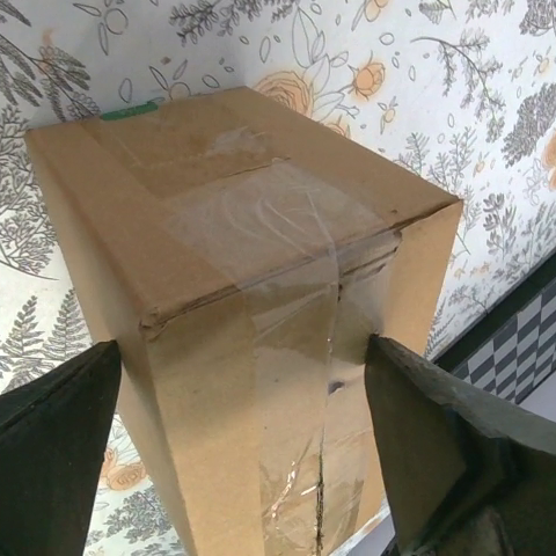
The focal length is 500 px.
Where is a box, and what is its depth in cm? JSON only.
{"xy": [256, 242], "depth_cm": 11.8}
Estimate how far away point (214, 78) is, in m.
0.206
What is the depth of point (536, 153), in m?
0.385
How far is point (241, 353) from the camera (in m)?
0.117
